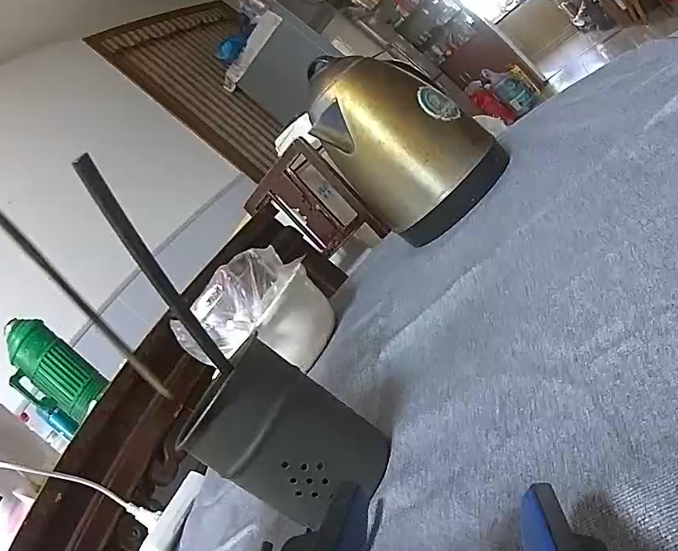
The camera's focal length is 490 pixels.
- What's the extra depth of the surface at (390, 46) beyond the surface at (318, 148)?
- Close to 185.2 cm.
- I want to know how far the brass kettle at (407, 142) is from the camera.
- 47.8 cm or so.
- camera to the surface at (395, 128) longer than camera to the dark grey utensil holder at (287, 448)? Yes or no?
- Yes
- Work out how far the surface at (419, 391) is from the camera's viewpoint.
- I'd estimate 28.9 cm.
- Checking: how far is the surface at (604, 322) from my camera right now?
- 18.6 cm.
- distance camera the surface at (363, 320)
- Roughly 51.1 cm from the viewpoint.
